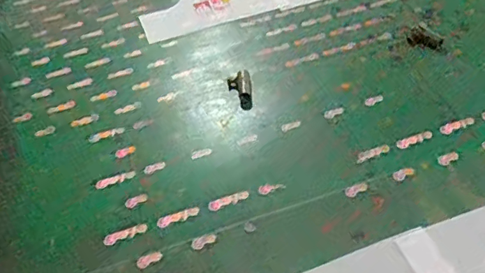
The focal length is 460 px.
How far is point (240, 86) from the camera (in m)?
0.79
